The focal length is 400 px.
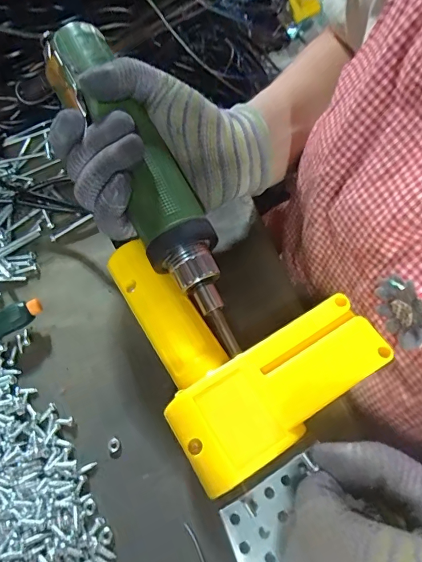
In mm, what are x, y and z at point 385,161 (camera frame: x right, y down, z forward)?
(91, -63, 215)

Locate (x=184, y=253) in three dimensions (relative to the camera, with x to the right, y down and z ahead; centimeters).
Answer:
(-1.5, -1.5, 22.0)

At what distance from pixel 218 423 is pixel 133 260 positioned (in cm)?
10.5

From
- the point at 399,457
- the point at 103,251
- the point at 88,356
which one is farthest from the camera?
the point at 103,251

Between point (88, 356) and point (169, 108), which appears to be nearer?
point (169, 108)

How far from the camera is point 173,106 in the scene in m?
0.245

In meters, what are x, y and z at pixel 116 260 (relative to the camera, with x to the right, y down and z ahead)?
(-0.058, -0.013, 0.245)

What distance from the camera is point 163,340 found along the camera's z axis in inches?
8.91

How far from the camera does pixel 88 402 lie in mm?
255

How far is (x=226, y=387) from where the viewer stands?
0.203 m

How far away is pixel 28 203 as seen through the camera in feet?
1.039

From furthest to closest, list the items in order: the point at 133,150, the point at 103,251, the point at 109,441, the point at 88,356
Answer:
the point at 103,251
the point at 88,356
the point at 109,441
the point at 133,150

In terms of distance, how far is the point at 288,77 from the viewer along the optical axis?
316 mm

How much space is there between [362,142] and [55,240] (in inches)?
9.36

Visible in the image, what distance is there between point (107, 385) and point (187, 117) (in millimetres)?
177

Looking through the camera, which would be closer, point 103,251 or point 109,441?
point 109,441

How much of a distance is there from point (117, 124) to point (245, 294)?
0.144 m

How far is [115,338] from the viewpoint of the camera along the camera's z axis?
0.276 m

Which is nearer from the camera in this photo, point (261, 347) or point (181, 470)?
point (261, 347)

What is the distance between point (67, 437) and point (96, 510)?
4.4cm

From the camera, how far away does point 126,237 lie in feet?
0.814

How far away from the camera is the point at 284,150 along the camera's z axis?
0.288 metres
